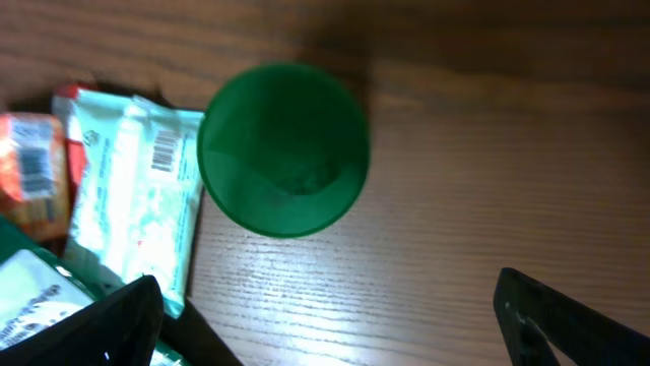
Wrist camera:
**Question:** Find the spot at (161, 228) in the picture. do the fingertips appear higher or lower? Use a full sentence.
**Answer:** In the picture, the fingertips appear lower than the spot at (161, 228).

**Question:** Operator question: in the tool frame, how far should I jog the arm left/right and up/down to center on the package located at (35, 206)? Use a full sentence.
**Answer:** The sideways and vertical offset from the gripper's axis to the package located at (35, 206) is 6.6 inches left and 0.8 inches down.

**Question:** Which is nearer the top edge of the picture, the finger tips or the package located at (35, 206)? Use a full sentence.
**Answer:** The package located at (35, 206) is nearer the top of the picture than the finger tips.

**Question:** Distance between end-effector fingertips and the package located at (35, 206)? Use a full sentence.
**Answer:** The distance from the fingertips to the package located at (35, 206) is 7.6 inches.

